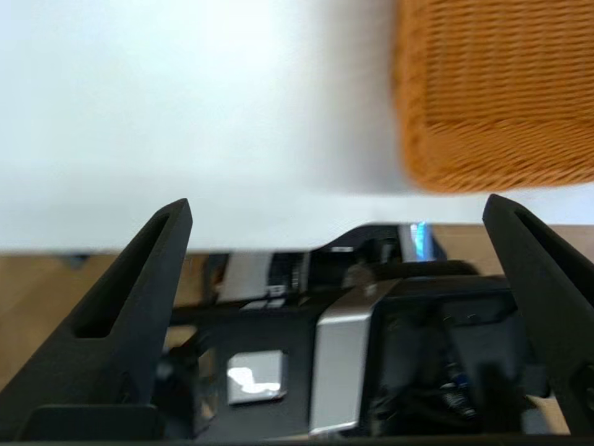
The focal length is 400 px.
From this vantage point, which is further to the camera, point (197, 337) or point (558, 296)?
point (197, 337)

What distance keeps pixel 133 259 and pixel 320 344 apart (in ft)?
1.034

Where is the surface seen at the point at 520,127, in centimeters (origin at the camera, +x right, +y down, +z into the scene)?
(19.7, -8.4, 34.3)

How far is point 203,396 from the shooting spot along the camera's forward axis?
0.375m

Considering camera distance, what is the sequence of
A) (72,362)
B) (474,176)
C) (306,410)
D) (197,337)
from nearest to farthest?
(72,362) < (474,176) < (197,337) < (306,410)

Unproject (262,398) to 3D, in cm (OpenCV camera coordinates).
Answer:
(-3.4, 17.1, 38.8)

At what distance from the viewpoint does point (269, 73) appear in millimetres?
309

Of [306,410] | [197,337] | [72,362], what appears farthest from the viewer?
[306,410]

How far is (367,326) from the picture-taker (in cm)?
39.1

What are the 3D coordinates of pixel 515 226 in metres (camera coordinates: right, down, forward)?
(0.059, 0.001, 0.105)

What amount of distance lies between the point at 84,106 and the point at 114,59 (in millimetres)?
39

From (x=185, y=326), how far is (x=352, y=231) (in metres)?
0.173

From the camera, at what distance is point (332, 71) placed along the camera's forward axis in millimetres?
318

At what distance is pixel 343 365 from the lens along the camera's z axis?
397mm

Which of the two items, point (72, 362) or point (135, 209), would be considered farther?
point (135, 209)

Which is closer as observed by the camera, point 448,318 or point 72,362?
point 72,362

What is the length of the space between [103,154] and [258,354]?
221mm

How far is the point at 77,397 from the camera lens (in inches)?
2.53

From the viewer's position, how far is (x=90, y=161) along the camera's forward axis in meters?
0.300

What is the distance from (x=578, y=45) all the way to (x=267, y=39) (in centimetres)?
27.8

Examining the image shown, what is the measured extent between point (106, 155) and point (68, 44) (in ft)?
0.252

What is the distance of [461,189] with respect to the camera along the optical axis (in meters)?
0.268

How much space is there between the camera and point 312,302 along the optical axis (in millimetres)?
390
